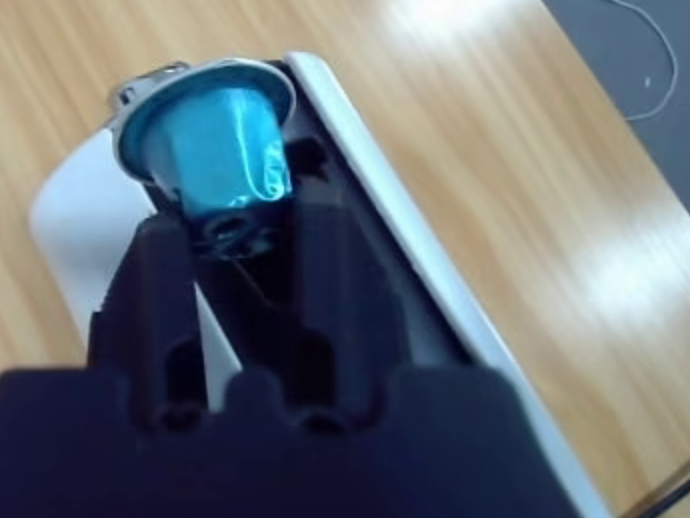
If I'm looking through this camera, how far away is the spot at (x=493, y=241)? Answer in a sentence.
=> From the lens, the spot at (x=493, y=241) is about 42.8 cm away.
The spot at (x=521, y=249) further away than the spot at (x=307, y=143)? Answer yes or no.
=> Yes.
Say the depth of the spot at (x=517, y=349). Answer in a sentence.
=> As far as I can tell, the spot at (x=517, y=349) is 41.3 cm from the camera.
Along the viewing direction, how far away is the spot at (x=567, y=141)? Answer in a sentence.
=> The camera is separated from the spot at (x=567, y=141) by 47.2 cm.
Estimate the true distance between the spot at (x=517, y=349) and the spot at (x=361, y=31). Answer in a sentence.
=> In the real scene, the spot at (x=517, y=349) and the spot at (x=361, y=31) are separated by 24.6 cm, point to point.
Find the distance between the spot at (x=567, y=141) and the spot at (x=521, y=249). Answer in a sentence.
=> The segment joining the spot at (x=567, y=141) and the spot at (x=521, y=249) has a length of 10.0 cm.
If I'm looking through this camera, how far away is the spot at (x=361, y=31)? Answer in a sentence.
=> Relative to the camera, the spot at (x=361, y=31) sits at a depth of 43.3 cm.
The spot at (x=307, y=143) to the spot at (x=493, y=241), how far? Answer in a sentence.
=> In the real scene, the spot at (x=307, y=143) and the spot at (x=493, y=241) are separated by 30.4 cm, point to point.
